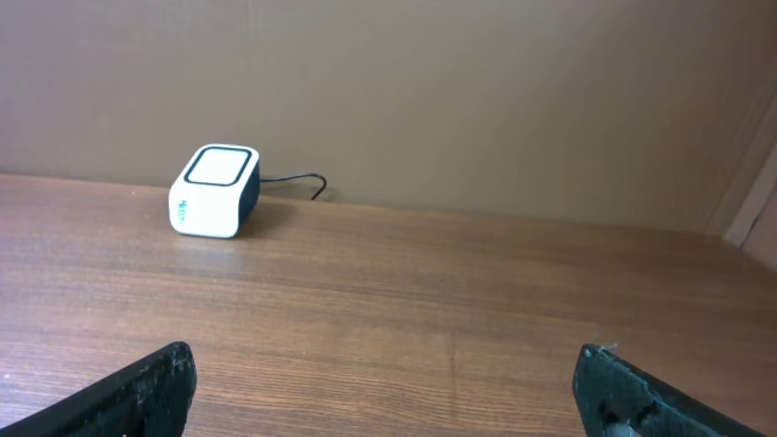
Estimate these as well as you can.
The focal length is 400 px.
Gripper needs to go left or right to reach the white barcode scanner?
Left
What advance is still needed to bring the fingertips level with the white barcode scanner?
38.2 cm
